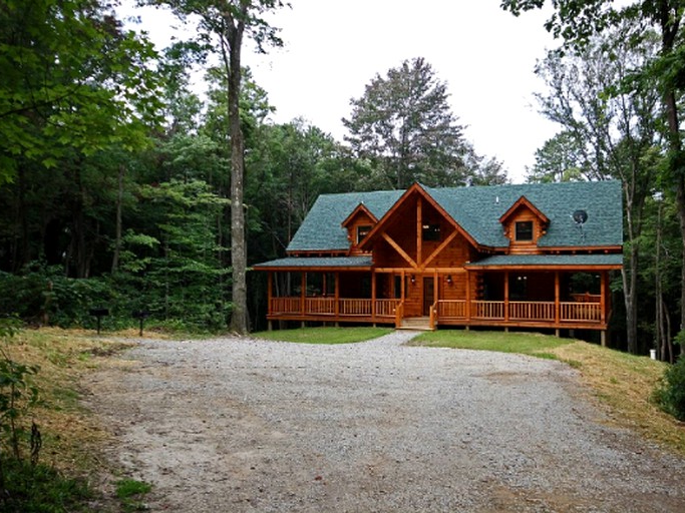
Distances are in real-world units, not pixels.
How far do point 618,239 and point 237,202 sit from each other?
53.0ft

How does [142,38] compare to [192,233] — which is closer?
[142,38]

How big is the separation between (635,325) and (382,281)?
13.5m

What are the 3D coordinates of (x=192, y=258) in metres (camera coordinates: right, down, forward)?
(-7.83, 0.08, 25.90)

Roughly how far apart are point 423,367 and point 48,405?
8.00m

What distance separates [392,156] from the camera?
4214 cm

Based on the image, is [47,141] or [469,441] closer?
[47,141]

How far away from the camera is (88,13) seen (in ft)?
60.0

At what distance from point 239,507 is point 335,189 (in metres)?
36.7

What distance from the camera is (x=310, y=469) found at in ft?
16.2

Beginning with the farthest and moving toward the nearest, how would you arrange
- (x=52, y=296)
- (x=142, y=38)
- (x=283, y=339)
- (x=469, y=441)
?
1. (x=283, y=339)
2. (x=52, y=296)
3. (x=469, y=441)
4. (x=142, y=38)

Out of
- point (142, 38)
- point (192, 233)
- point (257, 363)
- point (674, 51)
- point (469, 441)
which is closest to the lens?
point (142, 38)

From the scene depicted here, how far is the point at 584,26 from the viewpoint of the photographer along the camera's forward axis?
31.9ft

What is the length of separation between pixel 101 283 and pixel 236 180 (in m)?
6.43

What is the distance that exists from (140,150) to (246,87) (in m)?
29.3

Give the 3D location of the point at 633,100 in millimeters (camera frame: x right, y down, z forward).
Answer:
(14100, -7562, 24066)

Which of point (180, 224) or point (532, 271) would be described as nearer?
point (532, 271)

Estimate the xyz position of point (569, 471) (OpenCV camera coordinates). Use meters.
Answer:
(2.33, 2.21, 5.11)

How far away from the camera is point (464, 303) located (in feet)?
70.9

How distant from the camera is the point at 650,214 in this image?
30193mm

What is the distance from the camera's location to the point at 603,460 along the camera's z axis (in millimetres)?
5468

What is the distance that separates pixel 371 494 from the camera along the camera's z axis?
441 cm

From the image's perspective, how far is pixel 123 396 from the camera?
23.7 ft
